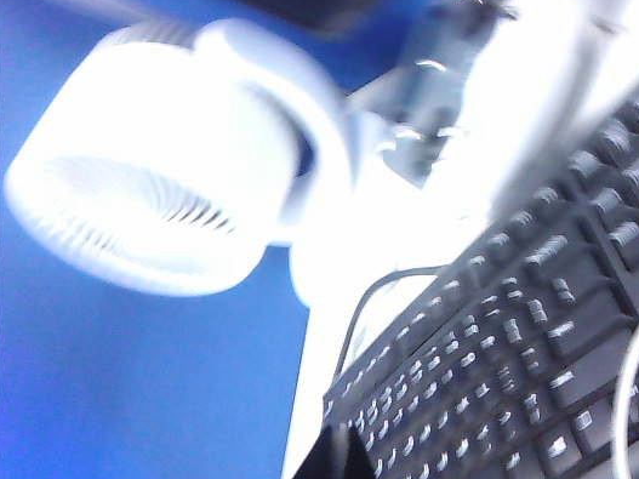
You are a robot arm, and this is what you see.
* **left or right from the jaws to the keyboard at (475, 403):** Right
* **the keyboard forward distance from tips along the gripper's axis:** 13.9 cm
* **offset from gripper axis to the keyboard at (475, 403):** 5.2 cm right, 15.8 cm down
